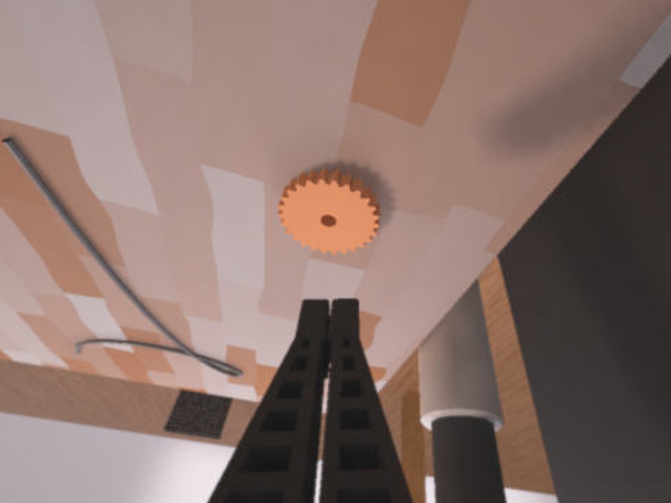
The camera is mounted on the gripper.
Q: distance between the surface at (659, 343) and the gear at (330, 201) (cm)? Somewhere around 43.4 centimeters.
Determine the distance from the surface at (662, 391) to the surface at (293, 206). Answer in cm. The distance is about 44.9 centimeters.
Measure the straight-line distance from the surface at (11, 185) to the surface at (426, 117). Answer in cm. Looks like 23.2 centimeters.
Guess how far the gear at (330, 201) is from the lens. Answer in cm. Depth: 16.9 centimeters.
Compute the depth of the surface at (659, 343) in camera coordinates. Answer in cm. 36.1 centimeters from the camera.
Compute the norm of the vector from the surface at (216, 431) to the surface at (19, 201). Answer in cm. Roughly 242.1 centimeters in a straight line.
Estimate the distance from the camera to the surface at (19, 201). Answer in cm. About 21.7 centimeters from the camera.
